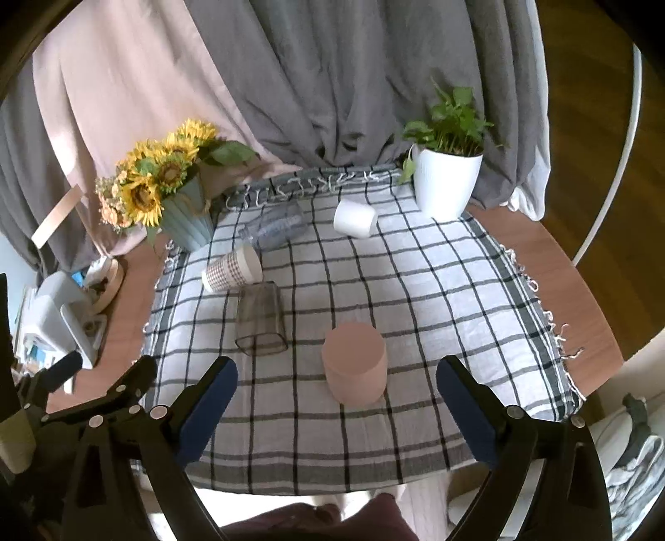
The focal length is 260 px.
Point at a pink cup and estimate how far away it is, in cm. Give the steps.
Position in the image: (354, 368)
Edges: (324, 369), (387, 360)
Apparent size = √((387 - 324)² + (369 - 360)²) = 64 px
True size ≈ 5.9 cm
Depth = focal length × true size / apparent size = 260 × 5.9 / 64 = 24.0 cm
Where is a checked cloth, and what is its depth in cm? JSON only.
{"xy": [437, 300], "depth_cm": 37.6}
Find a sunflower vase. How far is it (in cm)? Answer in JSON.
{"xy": [187, 217], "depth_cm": 45.3}
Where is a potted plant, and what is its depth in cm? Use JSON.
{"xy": [445, 183], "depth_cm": 41.8}
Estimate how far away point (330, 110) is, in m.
0.461
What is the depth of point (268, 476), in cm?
24.3
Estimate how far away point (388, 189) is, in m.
0.574
